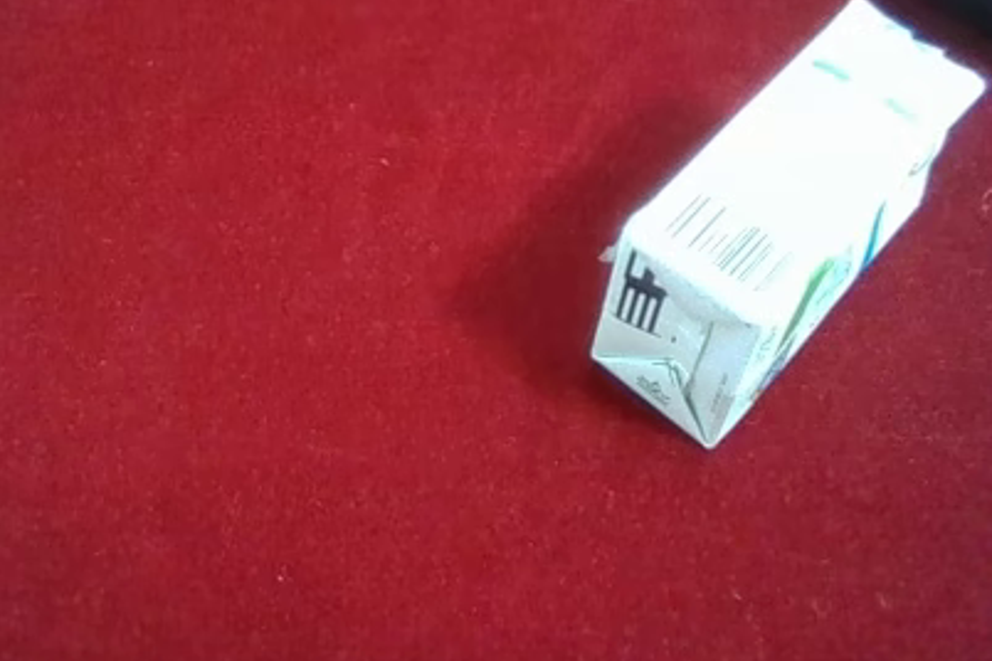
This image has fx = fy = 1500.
To bring the tool in line with the carton at (783, 255), nudge it right.
The fingertips would draw even with the carton at (783, 255) after a forward move of 9.0 in.
